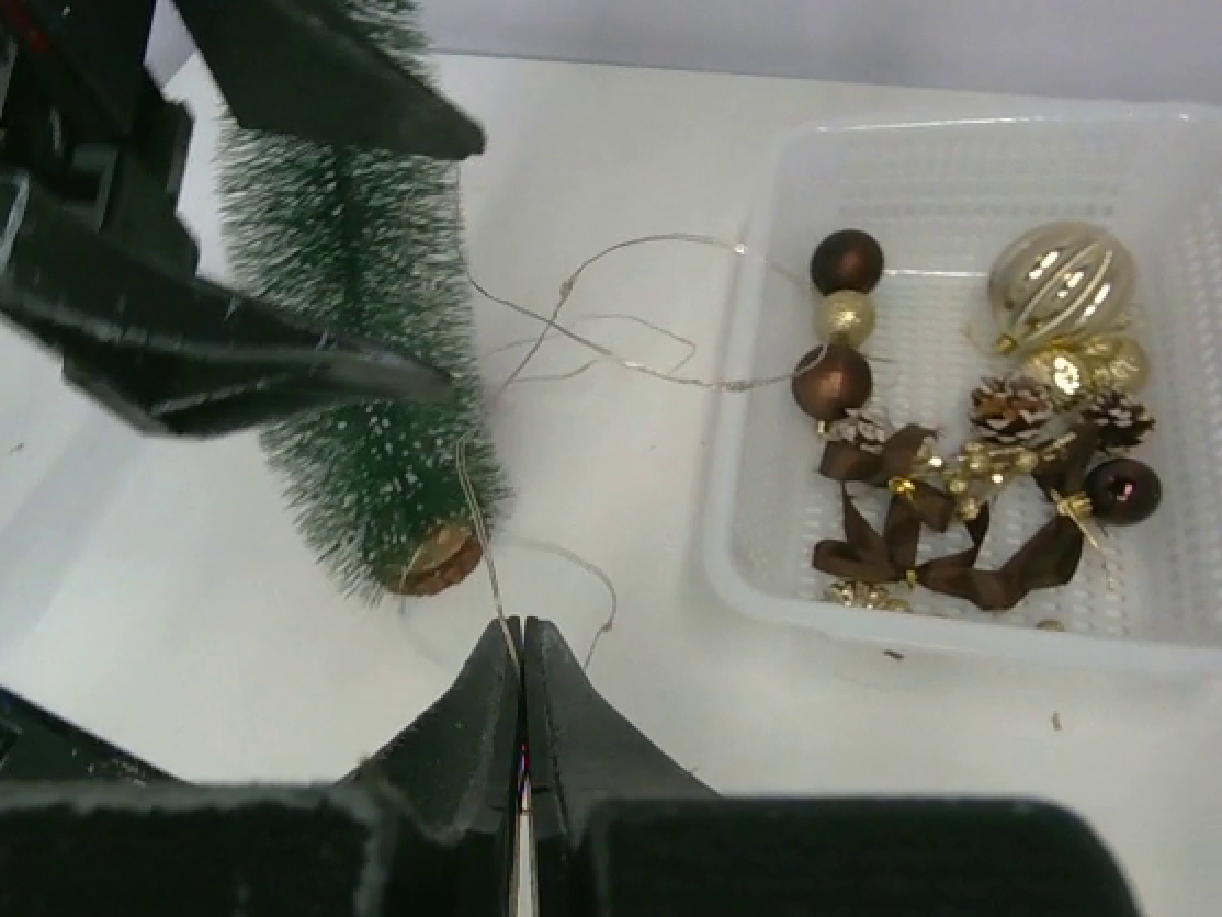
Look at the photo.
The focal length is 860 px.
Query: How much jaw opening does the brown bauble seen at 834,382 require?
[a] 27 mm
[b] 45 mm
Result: b
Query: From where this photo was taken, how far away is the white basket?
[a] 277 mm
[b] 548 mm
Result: b
